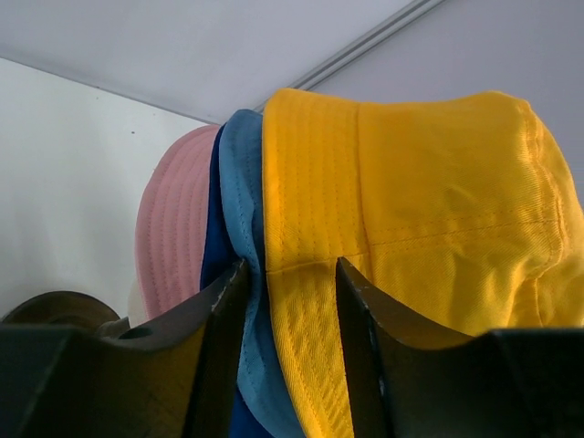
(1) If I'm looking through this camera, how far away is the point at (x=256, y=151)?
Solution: Depth: 159 millimetres.
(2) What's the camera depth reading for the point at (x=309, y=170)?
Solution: 159 millimetres, roughly.
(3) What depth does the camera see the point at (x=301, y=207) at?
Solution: Close to 153 millimetres.
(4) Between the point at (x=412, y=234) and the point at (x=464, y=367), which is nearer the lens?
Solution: I'd say the point at (x=464, y=367).
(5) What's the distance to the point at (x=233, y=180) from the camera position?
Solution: I'd estimate 148 millimetres.
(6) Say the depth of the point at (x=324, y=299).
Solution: I'd say 150 millimetres.
